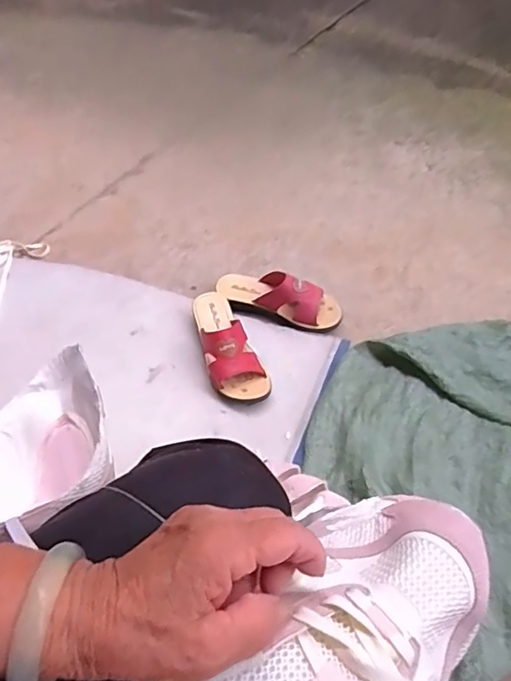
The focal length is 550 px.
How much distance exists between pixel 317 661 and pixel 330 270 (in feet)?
2.760

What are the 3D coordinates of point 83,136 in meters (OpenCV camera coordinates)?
(-0.447, -0.529, 1.414)

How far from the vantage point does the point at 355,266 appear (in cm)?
106.0

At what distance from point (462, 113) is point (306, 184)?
519 mm

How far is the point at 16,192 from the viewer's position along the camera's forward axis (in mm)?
1236

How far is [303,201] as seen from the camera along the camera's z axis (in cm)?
117.6

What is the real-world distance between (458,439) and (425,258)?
0.399 meters

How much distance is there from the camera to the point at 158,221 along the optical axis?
114.5 cm

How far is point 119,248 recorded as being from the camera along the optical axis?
1110mm

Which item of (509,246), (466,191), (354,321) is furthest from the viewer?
(466,191)

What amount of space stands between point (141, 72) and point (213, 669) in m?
1.654

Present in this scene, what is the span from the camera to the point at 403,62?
1.571 metres

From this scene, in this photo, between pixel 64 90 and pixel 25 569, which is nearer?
pixel 25 569

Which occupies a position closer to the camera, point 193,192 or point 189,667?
point 189,667

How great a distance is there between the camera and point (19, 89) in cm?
156.8

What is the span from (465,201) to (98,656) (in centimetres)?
117.2

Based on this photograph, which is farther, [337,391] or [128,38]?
[128,38]

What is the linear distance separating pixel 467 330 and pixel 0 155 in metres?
1.183

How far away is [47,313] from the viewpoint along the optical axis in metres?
1.011

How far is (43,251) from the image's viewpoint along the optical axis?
3.682 feet

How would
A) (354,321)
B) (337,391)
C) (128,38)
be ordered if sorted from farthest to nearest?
(128,38), (354,321), (337,391)

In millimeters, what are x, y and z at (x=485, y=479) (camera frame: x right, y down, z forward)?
(327, 199, 778)

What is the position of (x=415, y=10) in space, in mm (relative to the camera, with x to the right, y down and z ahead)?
(532, -1093, 1810)
